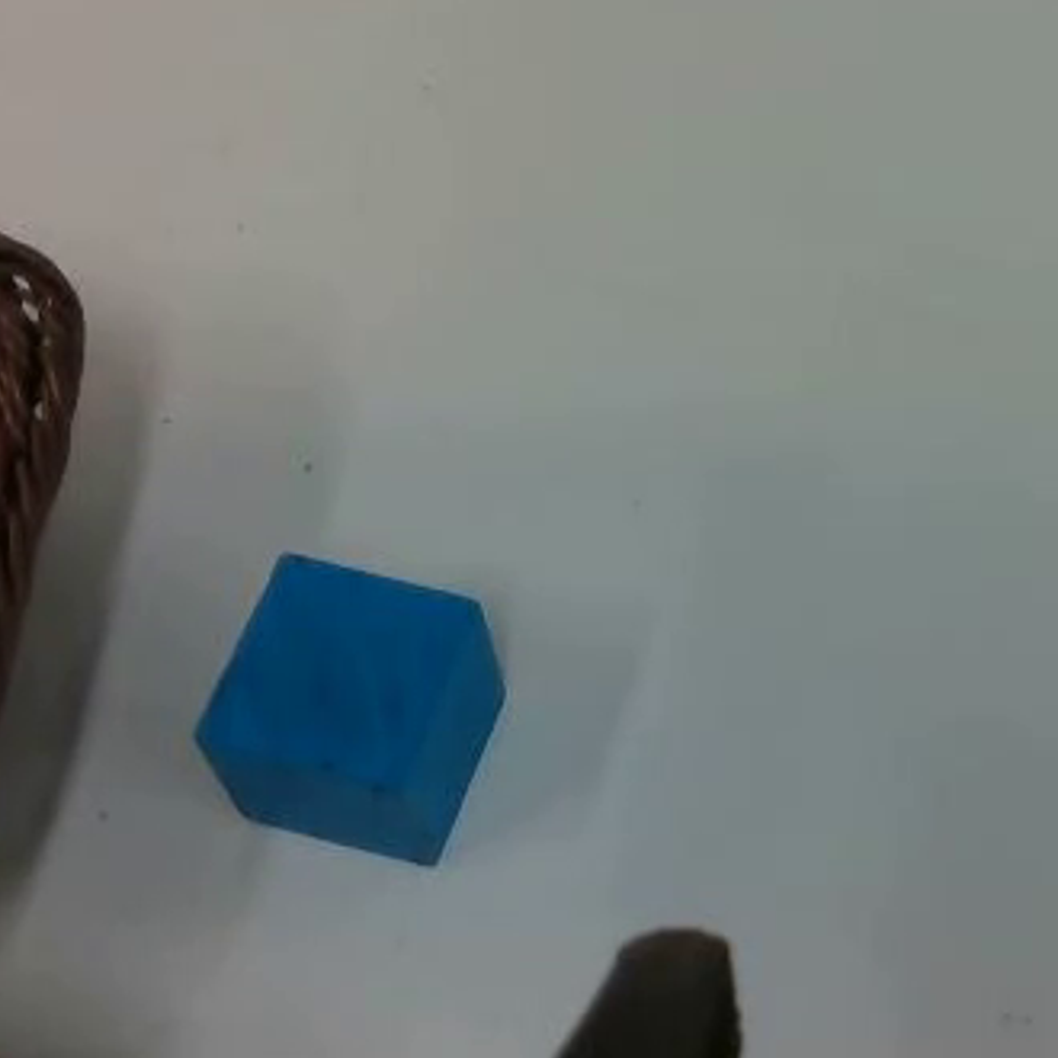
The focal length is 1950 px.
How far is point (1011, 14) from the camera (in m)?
0.618
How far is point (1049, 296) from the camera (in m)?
0.560
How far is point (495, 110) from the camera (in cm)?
59.2
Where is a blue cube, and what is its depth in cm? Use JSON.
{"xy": [360, 690], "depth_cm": 43.5}
